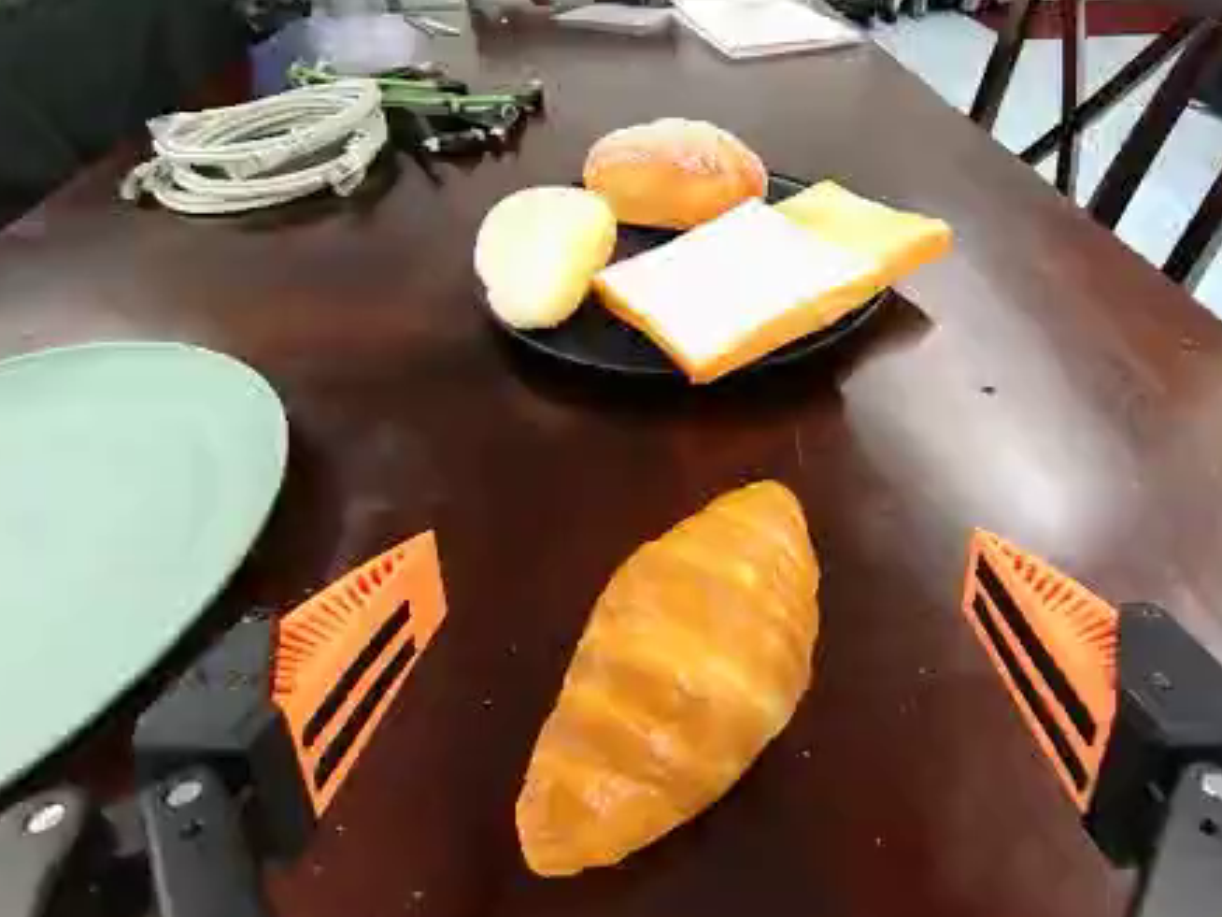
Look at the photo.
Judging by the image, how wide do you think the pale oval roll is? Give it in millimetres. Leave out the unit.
73

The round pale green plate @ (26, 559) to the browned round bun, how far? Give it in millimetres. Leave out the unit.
351

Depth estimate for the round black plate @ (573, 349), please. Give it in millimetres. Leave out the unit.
349

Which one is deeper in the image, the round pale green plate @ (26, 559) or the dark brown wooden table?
round pale green plate

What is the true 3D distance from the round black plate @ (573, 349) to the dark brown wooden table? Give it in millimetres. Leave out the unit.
272

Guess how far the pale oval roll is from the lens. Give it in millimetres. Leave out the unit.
348

